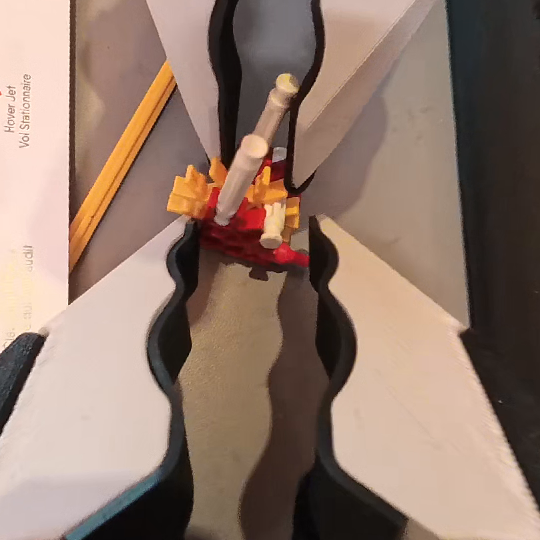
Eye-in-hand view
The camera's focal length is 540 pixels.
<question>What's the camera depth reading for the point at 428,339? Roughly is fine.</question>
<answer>9 centimeters</answer>
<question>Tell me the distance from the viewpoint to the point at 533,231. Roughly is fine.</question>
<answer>18 centimeters</answer>
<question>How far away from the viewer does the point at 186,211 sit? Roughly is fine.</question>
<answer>15 centimeters</answer>
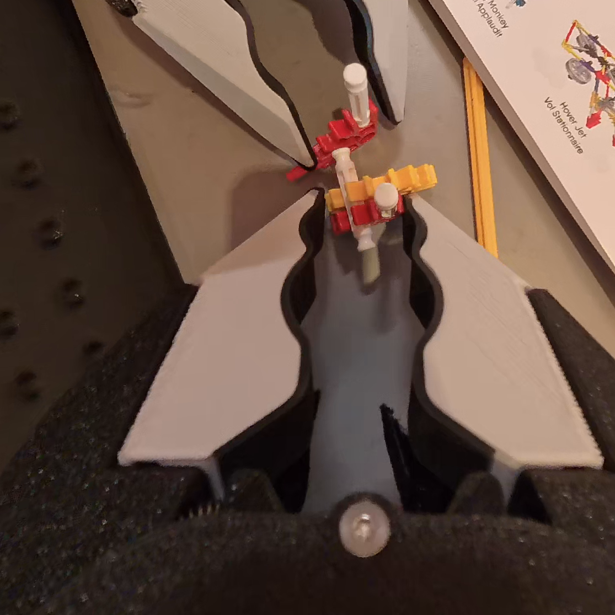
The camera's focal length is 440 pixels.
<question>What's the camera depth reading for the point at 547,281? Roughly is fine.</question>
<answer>15 centimeters</answer>
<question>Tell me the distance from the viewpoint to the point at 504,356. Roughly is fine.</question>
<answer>8 centimeters</answer>
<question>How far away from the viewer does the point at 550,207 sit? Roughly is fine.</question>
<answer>14 centimeters</answer>
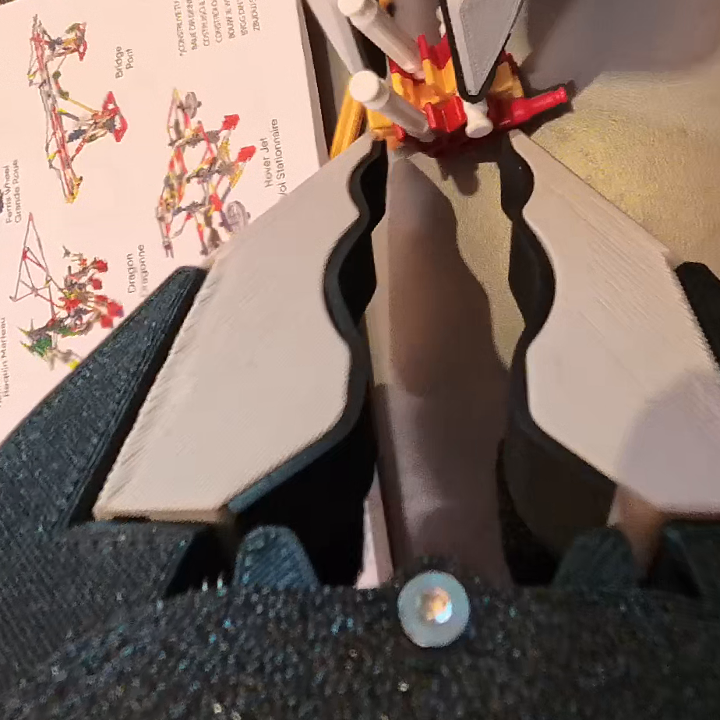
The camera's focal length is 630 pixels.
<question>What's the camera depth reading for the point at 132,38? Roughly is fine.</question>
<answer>17 centimeters</answer>
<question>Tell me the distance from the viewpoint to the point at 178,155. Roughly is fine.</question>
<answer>17 centimeters</answer>
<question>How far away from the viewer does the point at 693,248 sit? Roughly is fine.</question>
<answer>13 centimeters</answer>
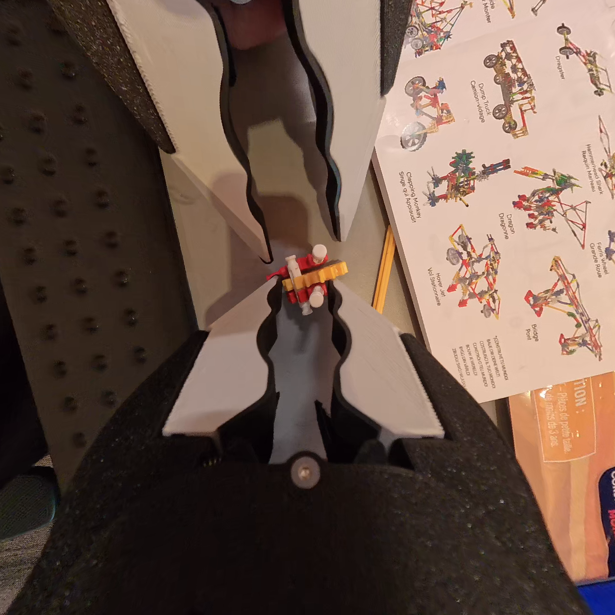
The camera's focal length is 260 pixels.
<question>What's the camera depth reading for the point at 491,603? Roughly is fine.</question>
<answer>4 centimeters</answer>
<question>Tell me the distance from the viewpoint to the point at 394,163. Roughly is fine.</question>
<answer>14 centimeters</answer>
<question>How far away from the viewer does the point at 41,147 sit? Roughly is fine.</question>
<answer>14 centimeters</answer>
